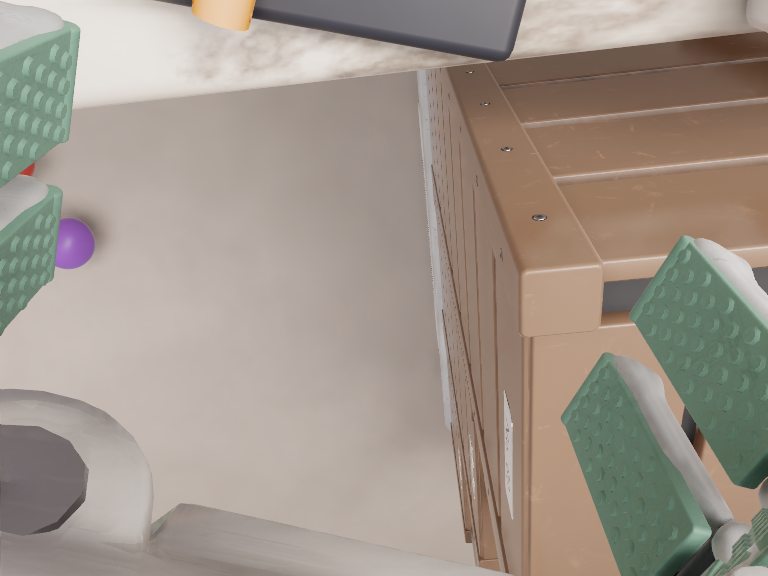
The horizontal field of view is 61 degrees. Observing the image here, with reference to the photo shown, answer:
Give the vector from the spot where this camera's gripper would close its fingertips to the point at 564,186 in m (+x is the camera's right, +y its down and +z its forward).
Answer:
(0.082, -0.037, 0.155)

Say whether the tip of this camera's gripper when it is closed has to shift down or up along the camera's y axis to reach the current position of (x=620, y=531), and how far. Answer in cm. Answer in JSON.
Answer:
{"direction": "down", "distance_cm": 5.1}

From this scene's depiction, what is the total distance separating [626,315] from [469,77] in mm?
253

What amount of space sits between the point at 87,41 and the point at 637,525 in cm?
27.8

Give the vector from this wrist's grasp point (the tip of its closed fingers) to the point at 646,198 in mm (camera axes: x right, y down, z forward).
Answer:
(110, -30, 137)

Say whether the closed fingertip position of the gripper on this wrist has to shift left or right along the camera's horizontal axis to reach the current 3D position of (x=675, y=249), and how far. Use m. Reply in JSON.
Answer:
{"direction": "right", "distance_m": 0.060}

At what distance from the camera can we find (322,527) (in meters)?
1.597

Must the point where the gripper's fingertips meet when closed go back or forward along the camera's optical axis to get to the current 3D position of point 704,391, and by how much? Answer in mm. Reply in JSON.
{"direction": "back", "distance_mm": 20}

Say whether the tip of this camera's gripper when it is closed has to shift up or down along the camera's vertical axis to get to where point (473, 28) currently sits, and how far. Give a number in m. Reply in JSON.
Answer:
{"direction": "up", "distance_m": 0.098}

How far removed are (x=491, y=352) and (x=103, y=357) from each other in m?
1.147

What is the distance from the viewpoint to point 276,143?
1089 mm

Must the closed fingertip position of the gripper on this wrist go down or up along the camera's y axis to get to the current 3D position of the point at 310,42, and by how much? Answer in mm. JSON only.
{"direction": "up", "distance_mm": 98}

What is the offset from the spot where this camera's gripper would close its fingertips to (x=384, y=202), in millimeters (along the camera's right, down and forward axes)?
(5, -143, 1017)

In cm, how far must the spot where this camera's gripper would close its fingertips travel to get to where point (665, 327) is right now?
5.9

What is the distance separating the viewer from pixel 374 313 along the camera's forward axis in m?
1.268

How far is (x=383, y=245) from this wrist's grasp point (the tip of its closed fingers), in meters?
1.064

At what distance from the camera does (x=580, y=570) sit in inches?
12.40

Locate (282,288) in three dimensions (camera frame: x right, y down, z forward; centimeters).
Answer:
(-19.1, 0.1, 123.7)

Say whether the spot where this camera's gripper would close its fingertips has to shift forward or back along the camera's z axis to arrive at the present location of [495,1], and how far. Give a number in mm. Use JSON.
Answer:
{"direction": "forward", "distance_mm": 131}

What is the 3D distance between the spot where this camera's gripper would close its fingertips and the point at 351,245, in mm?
1065
